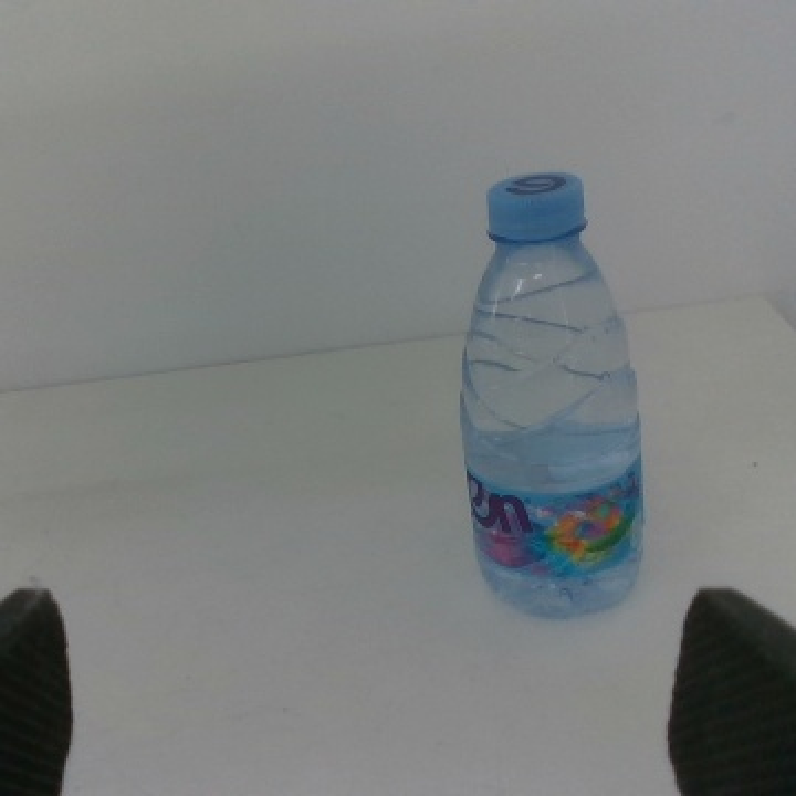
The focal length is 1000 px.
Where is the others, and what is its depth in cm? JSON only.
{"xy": [547, 421], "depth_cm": 33.5}
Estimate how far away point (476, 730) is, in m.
0.34
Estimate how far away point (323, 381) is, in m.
0.59
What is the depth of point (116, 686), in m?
0.38
